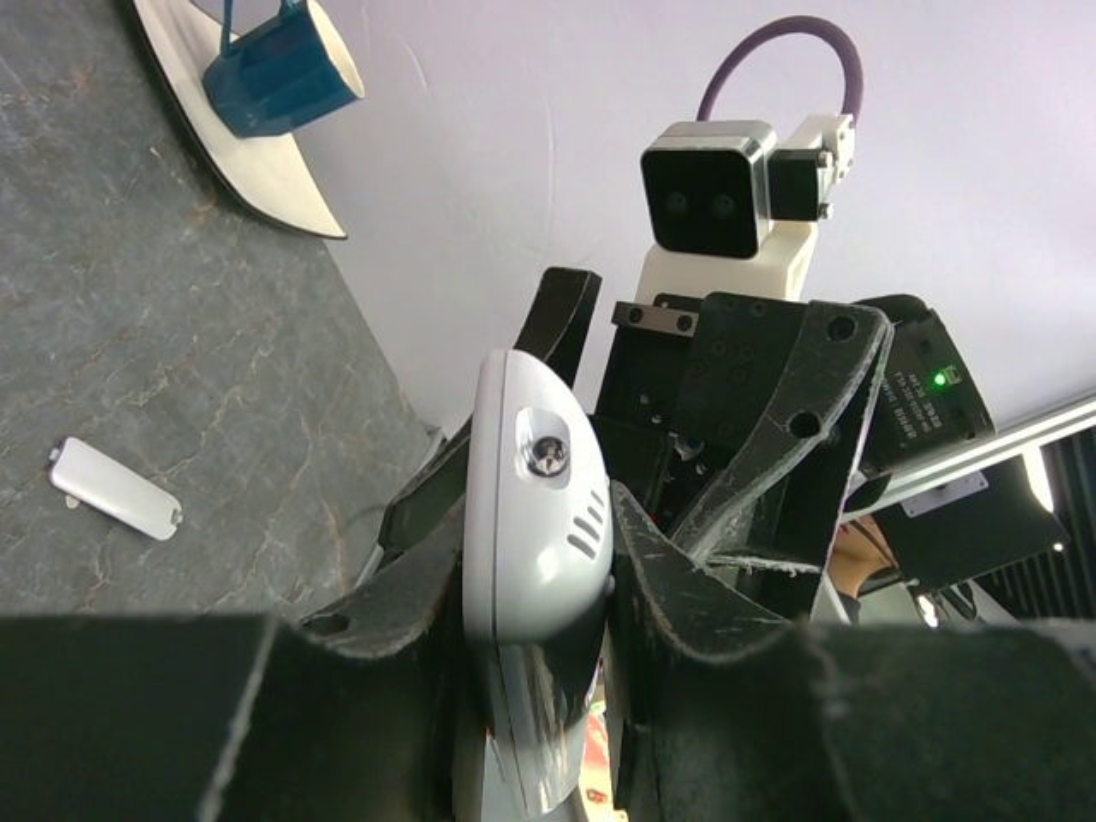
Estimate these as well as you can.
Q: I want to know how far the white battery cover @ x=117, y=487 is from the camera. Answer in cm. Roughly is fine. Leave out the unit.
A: 30
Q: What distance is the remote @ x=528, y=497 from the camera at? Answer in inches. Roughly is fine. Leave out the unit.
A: 3
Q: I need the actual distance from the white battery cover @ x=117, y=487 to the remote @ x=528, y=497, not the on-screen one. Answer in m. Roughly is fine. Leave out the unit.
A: 0.30
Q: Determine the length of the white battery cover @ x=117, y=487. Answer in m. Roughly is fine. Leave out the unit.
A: 0.07
